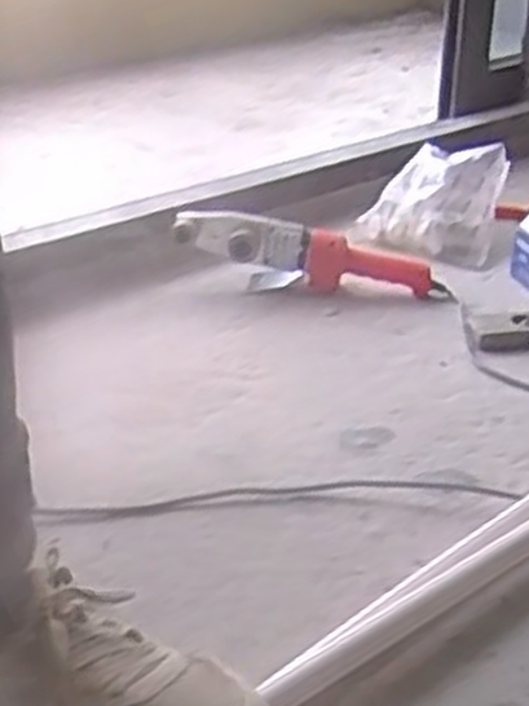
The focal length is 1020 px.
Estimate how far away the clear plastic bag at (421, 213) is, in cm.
145.8
